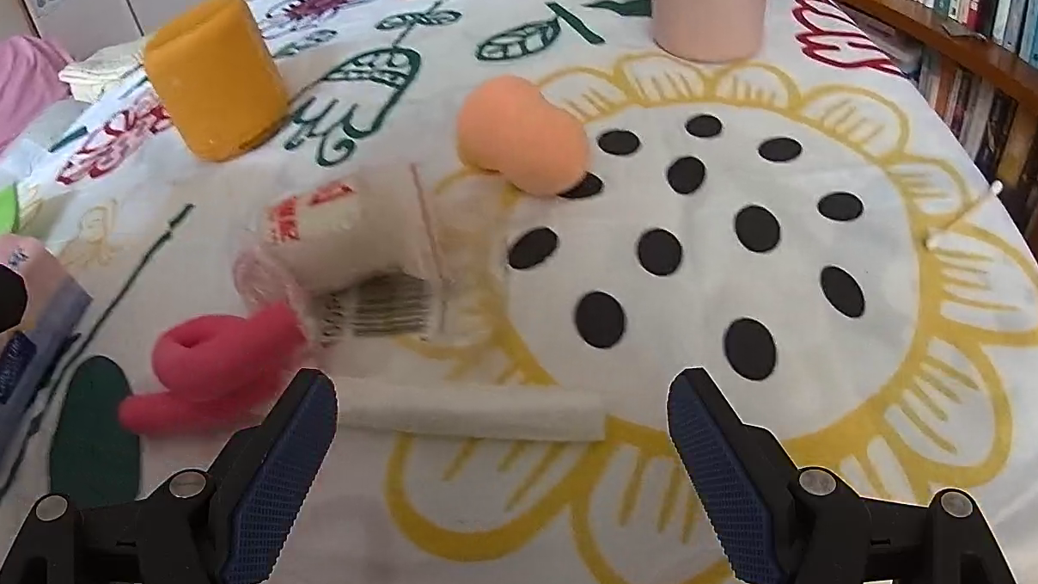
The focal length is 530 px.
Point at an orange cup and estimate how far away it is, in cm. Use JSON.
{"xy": [215, 79], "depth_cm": 24.2}
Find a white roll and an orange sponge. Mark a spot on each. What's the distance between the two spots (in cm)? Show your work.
White roll: pixel (339, 255), depth ≈ 16.3 cm
Orange sponge: pixel (520, 139), depth ≈ 18.8 cm
Difference across the image ≈ 7.1 cm
Depth difference = 18.8 − 16.3 = 2.5 cm
Straight-line distance = √(difference across the image² + depth difference²) = √(7.1² + 2.5²) = 7.5 cm
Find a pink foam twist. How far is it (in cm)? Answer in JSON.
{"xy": [210, 359], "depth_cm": 12.6}
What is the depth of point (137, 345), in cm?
18.7
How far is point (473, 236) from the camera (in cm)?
19.4
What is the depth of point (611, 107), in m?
0.23
